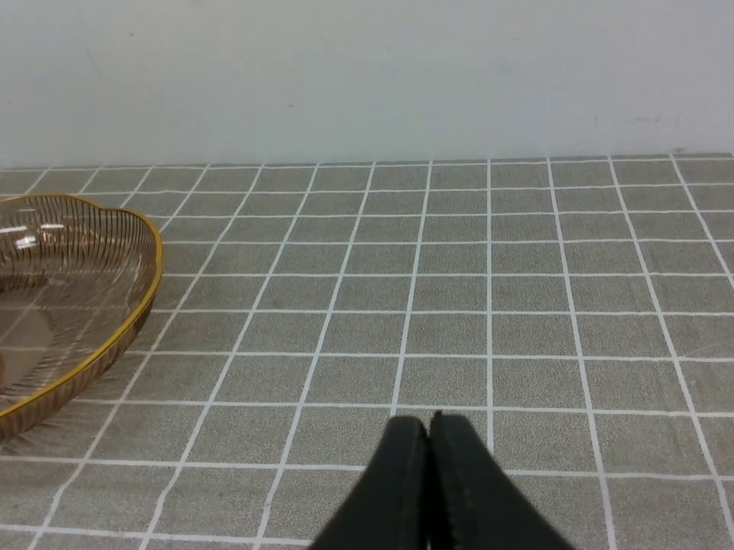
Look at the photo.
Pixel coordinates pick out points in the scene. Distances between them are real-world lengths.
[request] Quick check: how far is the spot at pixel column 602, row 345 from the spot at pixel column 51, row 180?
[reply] ~0.469 meters.
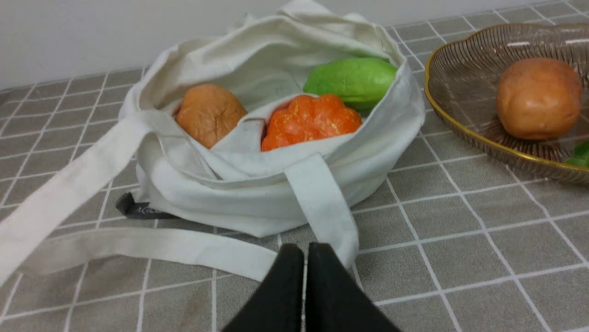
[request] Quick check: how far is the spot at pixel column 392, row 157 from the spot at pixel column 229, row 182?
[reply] ~0.104 meters.
